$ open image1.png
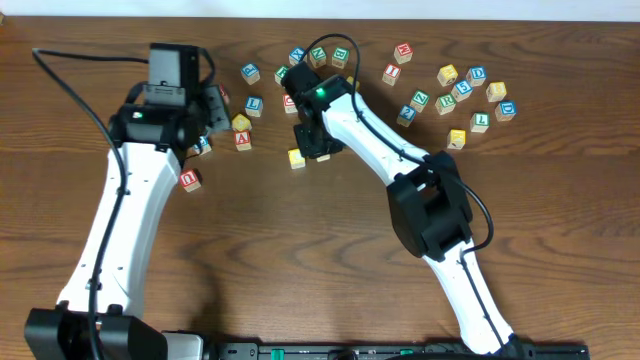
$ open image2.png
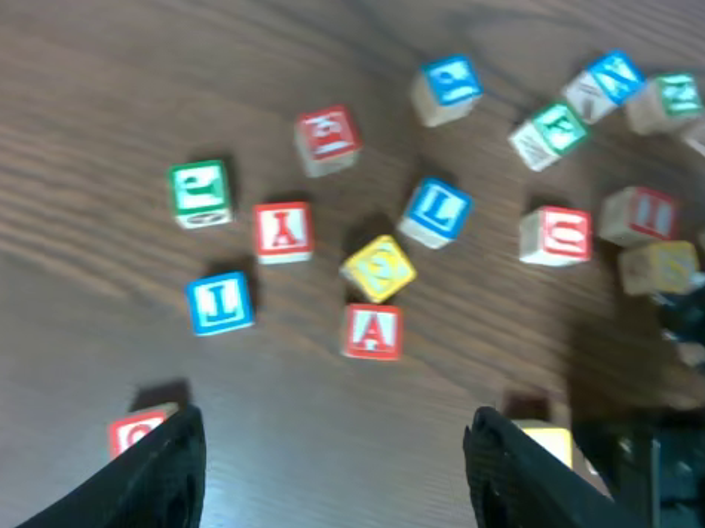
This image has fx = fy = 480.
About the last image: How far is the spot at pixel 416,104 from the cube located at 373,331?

Around 0.162 metres

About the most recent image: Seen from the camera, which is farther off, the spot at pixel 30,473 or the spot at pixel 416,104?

The spot at pixel 416,104

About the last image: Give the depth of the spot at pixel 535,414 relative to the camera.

Around 0.312 metres

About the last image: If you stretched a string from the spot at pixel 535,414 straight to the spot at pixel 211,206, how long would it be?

Around 0.239 metres

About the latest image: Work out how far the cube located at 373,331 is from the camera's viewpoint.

Around 0.274 metres

